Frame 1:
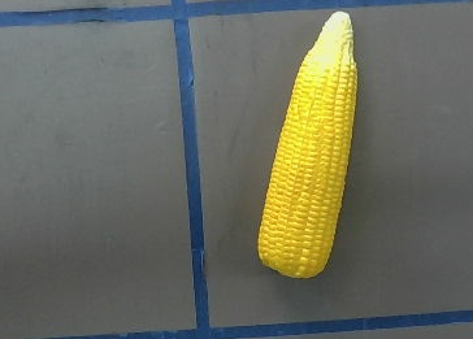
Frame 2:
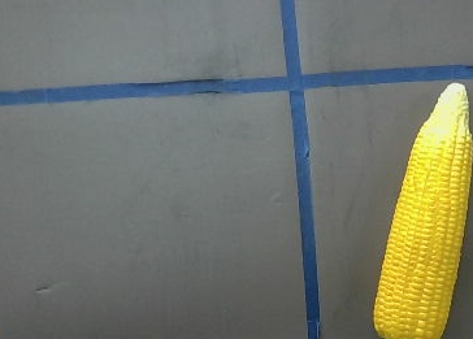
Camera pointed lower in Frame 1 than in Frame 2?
yes
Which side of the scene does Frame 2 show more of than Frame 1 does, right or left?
left
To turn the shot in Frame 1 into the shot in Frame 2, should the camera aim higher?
yes
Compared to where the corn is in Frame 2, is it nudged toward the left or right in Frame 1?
left
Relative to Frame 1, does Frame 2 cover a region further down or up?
up
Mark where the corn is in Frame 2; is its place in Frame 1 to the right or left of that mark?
left
